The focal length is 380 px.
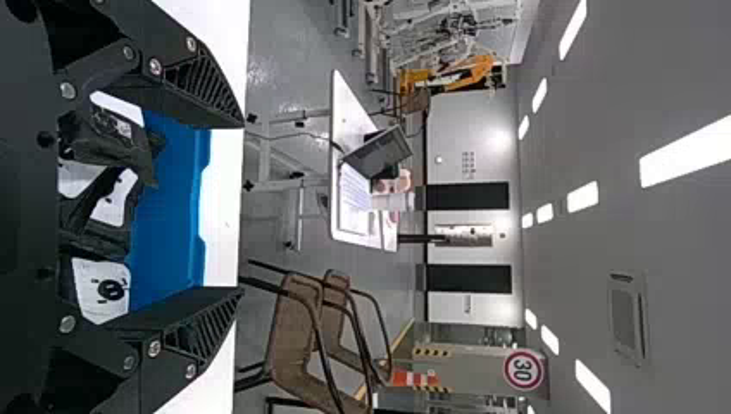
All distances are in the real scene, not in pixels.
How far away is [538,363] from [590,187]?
229.7cm

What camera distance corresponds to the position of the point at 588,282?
491.7 cm

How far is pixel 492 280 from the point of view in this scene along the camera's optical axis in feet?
30.77

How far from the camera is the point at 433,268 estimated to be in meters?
9.72

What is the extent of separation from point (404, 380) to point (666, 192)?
3395 mm

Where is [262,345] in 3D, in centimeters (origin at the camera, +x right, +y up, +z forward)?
(-62.2, -80.6, 213.8)

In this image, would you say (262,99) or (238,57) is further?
(262,99)

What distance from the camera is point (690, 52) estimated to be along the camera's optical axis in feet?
8.96

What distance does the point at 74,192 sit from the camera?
1.014ft

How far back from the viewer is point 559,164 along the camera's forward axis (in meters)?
6.12

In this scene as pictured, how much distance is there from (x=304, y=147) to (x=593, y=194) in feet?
12.42

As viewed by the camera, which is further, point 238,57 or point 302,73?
point 302,73

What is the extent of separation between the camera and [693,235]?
2.72 m

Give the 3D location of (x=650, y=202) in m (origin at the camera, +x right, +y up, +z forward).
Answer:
(2.503, 0.023, 3.325)

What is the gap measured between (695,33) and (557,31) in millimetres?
3668

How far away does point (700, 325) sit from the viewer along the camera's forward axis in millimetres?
2664

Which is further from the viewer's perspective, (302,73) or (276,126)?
(302,73)
